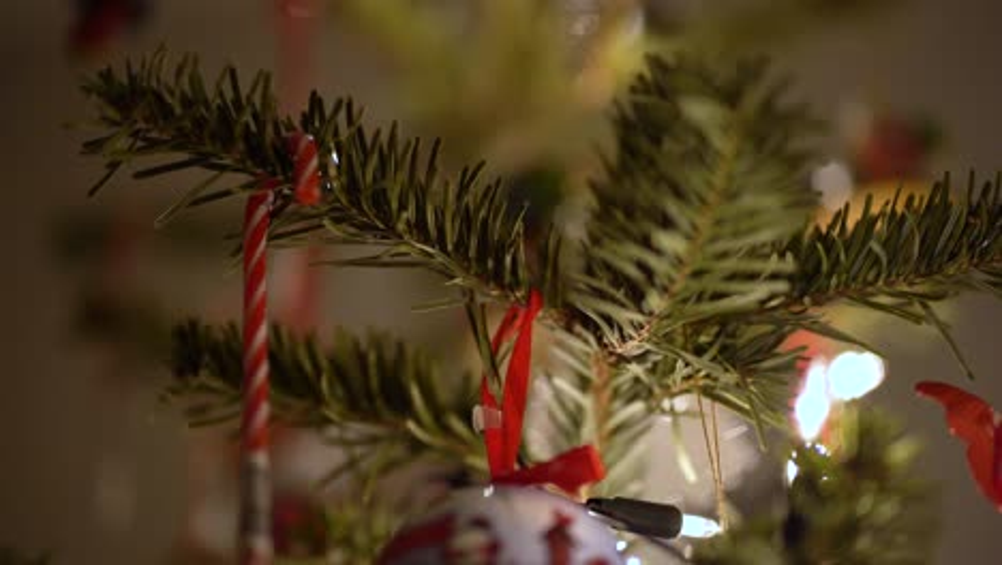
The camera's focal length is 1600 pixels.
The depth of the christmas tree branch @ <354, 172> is 50.7 centimetres.
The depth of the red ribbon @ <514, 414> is 52.0 centimetres.
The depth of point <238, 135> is 51.0 centimetres.
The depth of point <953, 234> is 52.1 centimetres.
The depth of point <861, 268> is 52.5 centimetres.
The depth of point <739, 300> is 50.5 centimetres.
